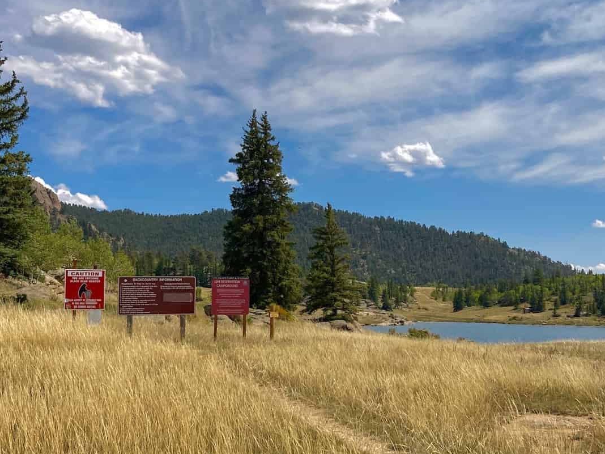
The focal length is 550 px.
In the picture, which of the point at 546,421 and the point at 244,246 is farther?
the point at 244,246

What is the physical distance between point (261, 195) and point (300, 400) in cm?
3154

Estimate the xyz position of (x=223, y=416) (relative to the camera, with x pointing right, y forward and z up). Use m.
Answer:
(-1.02, 7.04, -2.44)

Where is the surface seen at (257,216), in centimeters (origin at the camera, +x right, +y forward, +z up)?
(-332, 3994, 73)

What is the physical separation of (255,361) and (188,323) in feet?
41.1

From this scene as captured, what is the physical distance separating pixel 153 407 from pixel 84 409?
2.73 feet

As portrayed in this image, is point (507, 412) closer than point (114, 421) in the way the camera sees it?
No

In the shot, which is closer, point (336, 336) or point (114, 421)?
point (114, 421)

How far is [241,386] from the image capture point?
9234mm

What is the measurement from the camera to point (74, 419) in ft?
20.5

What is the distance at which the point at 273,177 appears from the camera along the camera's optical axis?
41.1 m

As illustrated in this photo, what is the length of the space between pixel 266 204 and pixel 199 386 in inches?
1286

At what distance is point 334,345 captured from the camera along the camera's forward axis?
1763cm

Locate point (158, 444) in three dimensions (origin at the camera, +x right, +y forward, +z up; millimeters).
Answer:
(-1536, 5815, -2322)

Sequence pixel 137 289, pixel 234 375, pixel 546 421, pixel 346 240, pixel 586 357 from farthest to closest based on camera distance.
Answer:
1. pixel 346 240
2. pixel 586 357
3. pixel 137 289
4. pixel 234 375
5. pixel 546 421

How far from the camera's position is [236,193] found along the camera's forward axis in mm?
41389

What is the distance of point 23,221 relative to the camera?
28.6m

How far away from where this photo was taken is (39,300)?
2325 cm

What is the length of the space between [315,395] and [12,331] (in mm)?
6581

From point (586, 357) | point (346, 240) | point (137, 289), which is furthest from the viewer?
point (346, 240)

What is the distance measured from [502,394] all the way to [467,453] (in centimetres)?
452

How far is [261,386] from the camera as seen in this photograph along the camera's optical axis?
1095cm

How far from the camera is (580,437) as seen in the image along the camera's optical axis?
818 cm
